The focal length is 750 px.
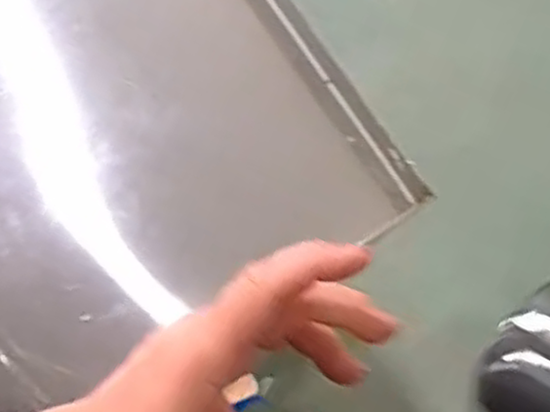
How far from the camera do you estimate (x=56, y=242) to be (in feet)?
1.656

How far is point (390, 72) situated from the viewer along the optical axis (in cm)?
159.6

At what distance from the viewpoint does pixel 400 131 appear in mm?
1660

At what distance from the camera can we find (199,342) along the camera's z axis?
261 millimetres

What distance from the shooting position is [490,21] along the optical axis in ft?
5.233

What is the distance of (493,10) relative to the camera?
5.204 ft

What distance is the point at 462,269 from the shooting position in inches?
71.64

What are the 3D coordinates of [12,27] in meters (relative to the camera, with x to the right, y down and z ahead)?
(-0.199, -0.134, 0.563)

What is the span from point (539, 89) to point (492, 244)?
1.195ft

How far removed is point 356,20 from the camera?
153.5 cm

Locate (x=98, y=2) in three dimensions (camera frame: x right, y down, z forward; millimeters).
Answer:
(-136, -155, 579)

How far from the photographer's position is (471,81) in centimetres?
164.7

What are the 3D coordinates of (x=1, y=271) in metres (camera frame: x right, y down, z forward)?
(-0.187, 0.045, 0.500)

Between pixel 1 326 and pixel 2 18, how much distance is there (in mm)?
232
